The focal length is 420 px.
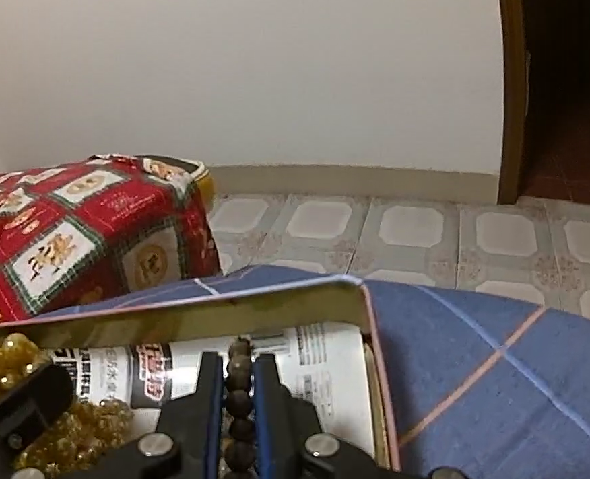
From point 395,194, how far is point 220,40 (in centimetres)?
73.8

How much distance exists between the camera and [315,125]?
126.4cm

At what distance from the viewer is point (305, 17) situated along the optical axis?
1.037 metres

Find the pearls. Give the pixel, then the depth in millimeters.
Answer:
(1, 364), 112 millimeters

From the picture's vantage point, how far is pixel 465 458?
14.0 cm

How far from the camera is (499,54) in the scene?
933 mm

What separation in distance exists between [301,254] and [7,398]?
3.656ft

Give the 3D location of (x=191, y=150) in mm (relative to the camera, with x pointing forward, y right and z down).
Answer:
(1473, -376, -334)

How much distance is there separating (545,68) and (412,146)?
1.617 meters

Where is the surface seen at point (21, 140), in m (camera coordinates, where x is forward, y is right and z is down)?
(1.708, -1.352, -0.529)

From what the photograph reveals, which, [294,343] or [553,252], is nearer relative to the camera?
[294,343]

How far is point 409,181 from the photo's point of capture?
1283mm

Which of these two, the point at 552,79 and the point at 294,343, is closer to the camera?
the point at 294,343

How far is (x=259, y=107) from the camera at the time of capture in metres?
1.275

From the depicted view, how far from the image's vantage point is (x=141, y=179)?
453 mm

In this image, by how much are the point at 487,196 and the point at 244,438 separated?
51.08 inches

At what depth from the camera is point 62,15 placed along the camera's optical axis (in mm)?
1192

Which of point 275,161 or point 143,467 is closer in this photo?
point 143,467
